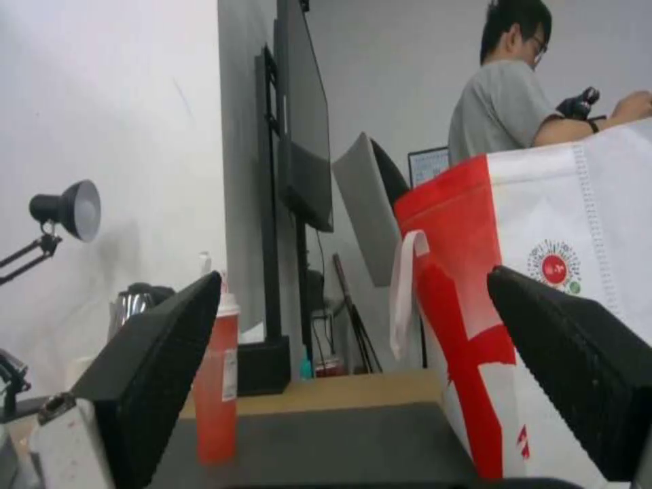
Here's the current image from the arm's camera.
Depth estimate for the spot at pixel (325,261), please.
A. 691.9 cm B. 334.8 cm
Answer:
B. 334.8 cm
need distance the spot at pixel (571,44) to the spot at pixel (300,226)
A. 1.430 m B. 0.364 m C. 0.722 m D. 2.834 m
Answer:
D. 2.834 m
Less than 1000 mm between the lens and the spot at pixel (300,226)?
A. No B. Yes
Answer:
A. No
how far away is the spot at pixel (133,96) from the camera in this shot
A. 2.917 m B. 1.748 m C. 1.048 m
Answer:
C. 1.048 m
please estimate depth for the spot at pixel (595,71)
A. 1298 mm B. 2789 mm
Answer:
B. 2789 mm
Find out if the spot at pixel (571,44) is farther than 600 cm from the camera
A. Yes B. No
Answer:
B. No
